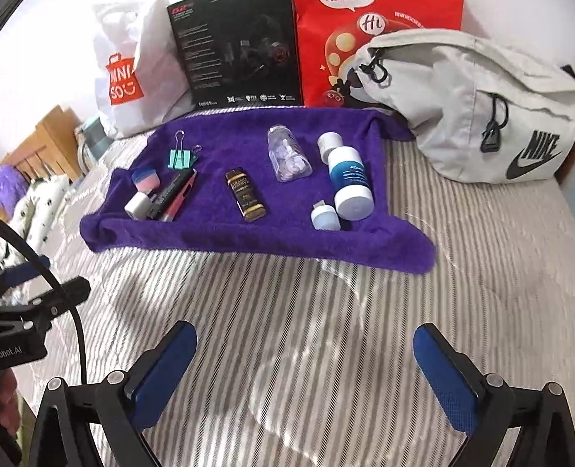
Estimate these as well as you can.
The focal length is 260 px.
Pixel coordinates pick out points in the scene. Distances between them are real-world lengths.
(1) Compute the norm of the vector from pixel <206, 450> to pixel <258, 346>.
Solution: 104 millimetres.
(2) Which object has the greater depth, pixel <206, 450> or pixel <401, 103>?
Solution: Pixel <401, 103>.
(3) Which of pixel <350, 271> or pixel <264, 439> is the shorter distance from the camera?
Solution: Pixel <264, 439>.
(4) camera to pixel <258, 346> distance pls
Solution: 190 millimetres.
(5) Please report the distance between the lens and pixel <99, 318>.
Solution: 221 millimetres.
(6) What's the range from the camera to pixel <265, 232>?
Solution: 207 millimetres.
